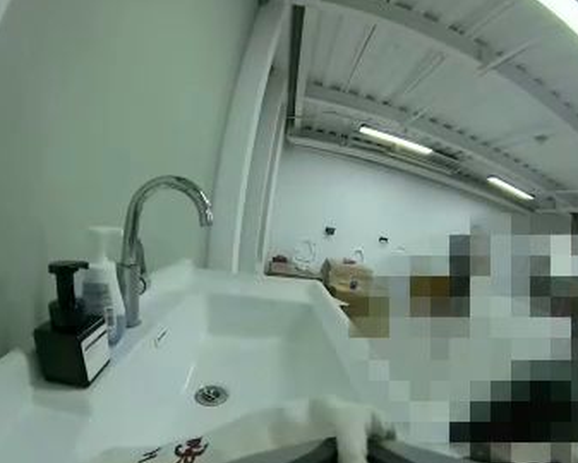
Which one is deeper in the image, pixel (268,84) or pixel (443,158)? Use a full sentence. Depth comparison of pixel (443,158) and pixel (268,84): the farther is pixel (443,158).
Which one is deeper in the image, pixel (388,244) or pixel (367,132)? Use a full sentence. Depth comparison of pixel (367,132) and pixel (388,244): the farther is pixel (388,244).
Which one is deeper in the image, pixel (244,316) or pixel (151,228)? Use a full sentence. Depth comparison of pixel (151,228) and pixel (244,316): the farther is pixel (151,228).
